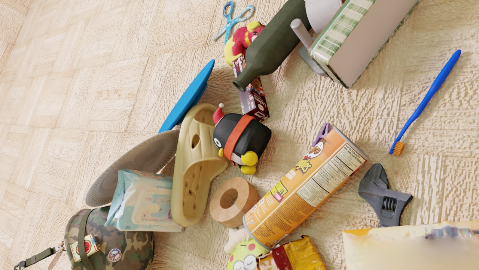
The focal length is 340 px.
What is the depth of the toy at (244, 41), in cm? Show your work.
Opposite edges: (258, 21), (227, 63)
Actual size across the line of sight ≈ 11.7 cm
Apparent size = √((258 − 227)² + (63 − 21)²) = 52 px
Depth = focal length × actual size / apparent size = 340 × 11.7 / 52 = 76.5 cm
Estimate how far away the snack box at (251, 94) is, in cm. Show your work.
Opposite edges: (242, 54), (258, 121)
Actual size across the line of sight ≈ 14.4 cm
Apparent size = √((258 − 242)² + (121 − 54)²) = 69 px
Depth = focal length × actual size / apparent size = 340 × 14.4 / 69 = 71.0 cm
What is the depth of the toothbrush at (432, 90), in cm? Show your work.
Opposite edges: (456, 50), (392, 154)
Actual size across the line of sight ≈ 18.2 cm
Apparent size = √((456 − 392)² + (154 − 50)²) = 122 px
Depth = focal length × actual size / apparent size = 340 × 18.2 / 122 = 50.7 cm
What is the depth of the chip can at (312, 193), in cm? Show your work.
Opposite edges: (253, 238), (353, 142)
Actual size across the line of sight ≈ 22.5 cm
Apparent size = √((353 − 253)² + (238 − 142)²) = 139 px
Depth = focal length × actual size / apparent size = 340 × 22.5 / 139 = 55.0 cm
